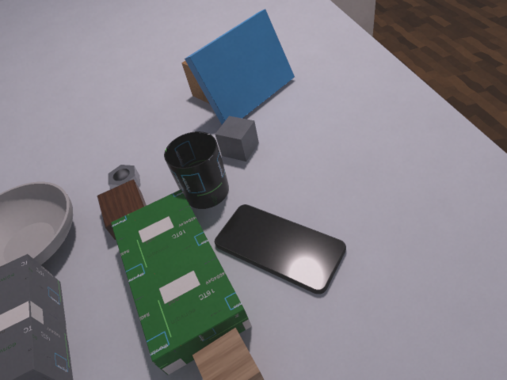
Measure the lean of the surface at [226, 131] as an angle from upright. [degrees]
89 deg
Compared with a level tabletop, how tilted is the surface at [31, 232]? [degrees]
0 deg
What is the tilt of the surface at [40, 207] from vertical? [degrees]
59 deg
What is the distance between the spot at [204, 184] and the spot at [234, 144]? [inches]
3.6 inches
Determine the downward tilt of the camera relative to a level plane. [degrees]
48 deg
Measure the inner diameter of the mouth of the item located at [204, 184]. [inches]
2.5 inches
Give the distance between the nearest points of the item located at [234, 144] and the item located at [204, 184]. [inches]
1.4 inches
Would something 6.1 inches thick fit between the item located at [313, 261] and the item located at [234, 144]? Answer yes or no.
no
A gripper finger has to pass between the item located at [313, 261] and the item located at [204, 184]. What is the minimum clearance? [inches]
1.2 inches
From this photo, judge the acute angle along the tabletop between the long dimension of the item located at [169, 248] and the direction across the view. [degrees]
63 deg
